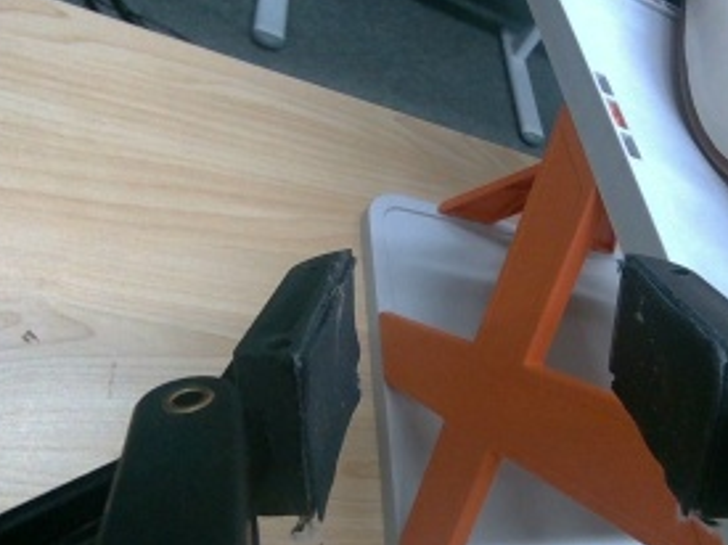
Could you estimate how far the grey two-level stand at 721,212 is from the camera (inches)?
6.4 inches

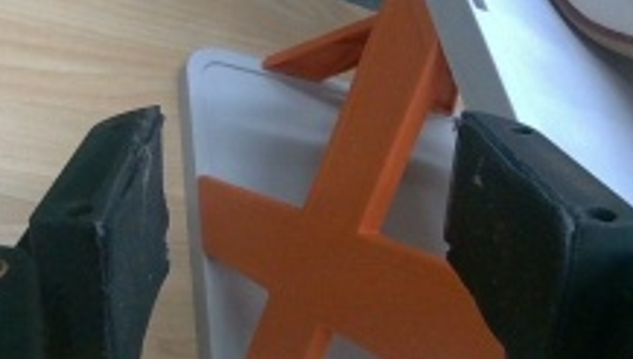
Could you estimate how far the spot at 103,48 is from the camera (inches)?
12.2 inches

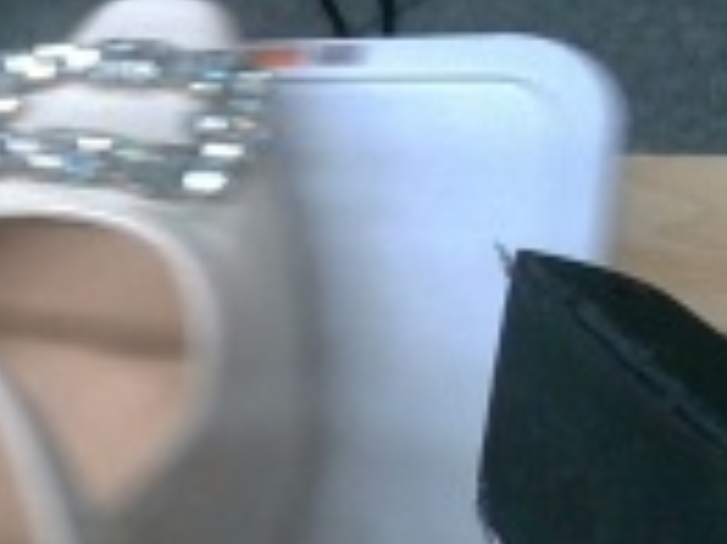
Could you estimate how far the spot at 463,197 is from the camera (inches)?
9.5 inches

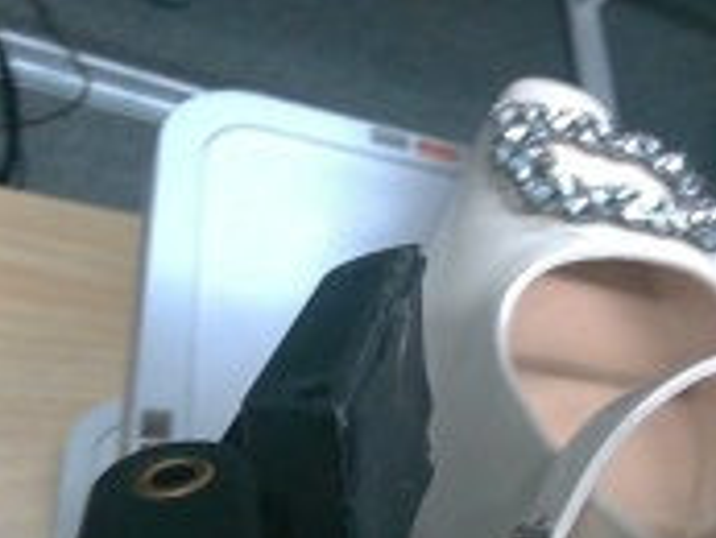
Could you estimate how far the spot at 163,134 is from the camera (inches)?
8.0 inches

